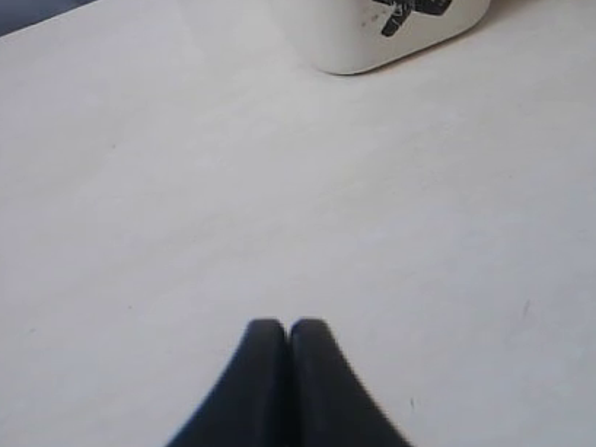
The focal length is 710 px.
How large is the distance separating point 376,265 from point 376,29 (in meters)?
0.17

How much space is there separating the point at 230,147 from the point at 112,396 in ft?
0.64

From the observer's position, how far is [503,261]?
41.9 centimetres

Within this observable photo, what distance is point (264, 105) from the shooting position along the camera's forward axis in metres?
0.54

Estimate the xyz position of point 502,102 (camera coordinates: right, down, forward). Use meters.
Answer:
(0.139, -0.083, 0.491)

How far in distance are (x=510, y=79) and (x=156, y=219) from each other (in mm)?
266

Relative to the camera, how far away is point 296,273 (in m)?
0.45

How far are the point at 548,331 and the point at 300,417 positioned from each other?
329 millimetres

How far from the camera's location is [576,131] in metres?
0.46

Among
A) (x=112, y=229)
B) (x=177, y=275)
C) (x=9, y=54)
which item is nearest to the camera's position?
(x=177, y=275)

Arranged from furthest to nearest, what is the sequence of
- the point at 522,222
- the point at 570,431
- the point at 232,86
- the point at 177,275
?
the point at 232,86, the point at 177,275, the point at 522,222, the point at 570,431

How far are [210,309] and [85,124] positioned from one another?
223 mm

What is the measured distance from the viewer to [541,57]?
0.51 metres

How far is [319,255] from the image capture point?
1.473 feet

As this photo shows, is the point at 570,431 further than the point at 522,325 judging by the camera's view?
No

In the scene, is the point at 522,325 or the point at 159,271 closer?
the point at 522,325

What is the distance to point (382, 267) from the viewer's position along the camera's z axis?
434mm

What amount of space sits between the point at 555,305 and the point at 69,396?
0.924 ft

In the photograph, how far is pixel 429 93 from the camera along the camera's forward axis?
1.677 ft

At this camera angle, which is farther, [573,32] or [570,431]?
[573,32]

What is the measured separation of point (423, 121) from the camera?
49.6cm

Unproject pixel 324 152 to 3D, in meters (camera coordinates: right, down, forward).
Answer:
(0.018, -0.050, 0.499)

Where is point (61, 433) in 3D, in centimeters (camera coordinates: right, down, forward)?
(-13.4, 11.9, 41.6)
